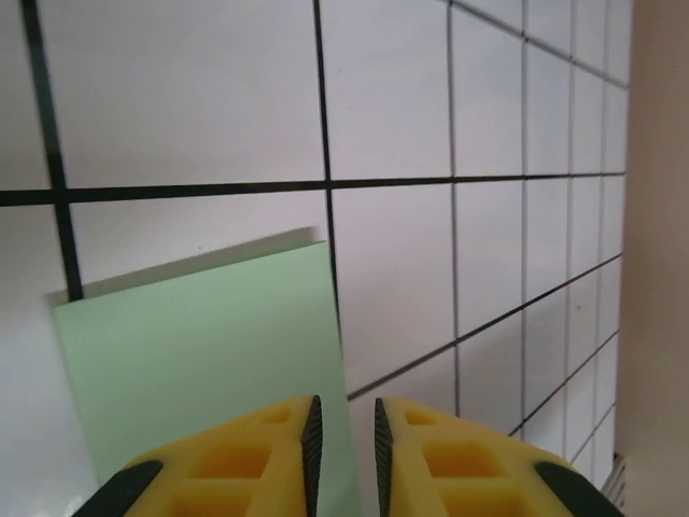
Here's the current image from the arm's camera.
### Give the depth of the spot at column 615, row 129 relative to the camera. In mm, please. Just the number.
477

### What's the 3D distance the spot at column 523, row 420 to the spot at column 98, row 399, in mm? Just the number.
331

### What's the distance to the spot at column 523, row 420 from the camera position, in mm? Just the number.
352

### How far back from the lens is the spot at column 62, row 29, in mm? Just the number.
114

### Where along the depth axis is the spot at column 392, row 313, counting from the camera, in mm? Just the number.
220

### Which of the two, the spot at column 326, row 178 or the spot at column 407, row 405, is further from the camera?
spot at column 326, row 178

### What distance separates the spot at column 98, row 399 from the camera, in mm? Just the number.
126

